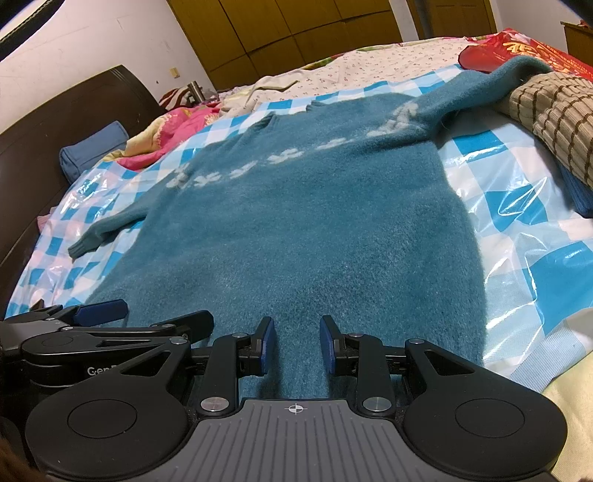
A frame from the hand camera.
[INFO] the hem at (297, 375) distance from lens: 0.15 m
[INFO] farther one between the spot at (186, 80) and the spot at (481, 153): The spot at (186, 80)
